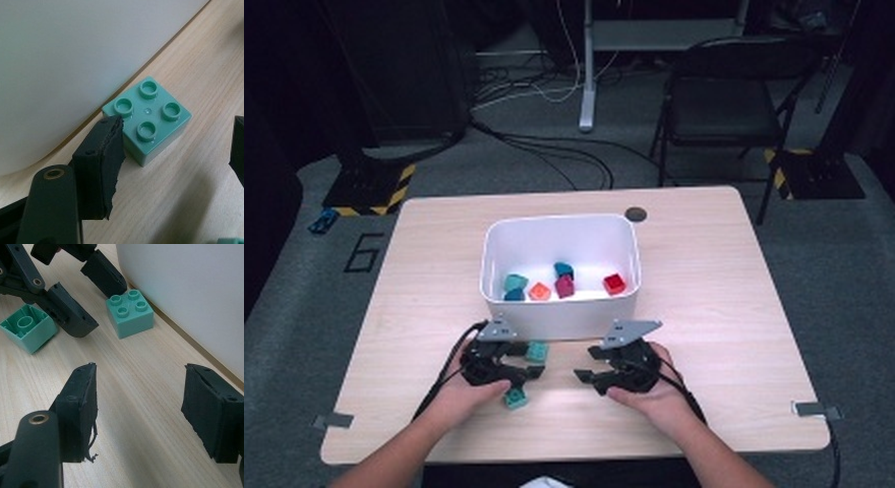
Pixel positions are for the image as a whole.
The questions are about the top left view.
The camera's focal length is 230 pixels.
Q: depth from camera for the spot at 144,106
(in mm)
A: About 99 millimetres from the camera.
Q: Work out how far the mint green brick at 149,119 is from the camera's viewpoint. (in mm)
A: 90 millimetres, roughly.
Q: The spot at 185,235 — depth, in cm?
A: Its depth is about 10.0 centimetres.
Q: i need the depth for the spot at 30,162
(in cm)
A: It's 10.6 centimetres away.
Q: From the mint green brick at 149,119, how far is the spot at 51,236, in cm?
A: 5.4 centimetres or so.
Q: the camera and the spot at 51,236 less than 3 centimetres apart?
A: no
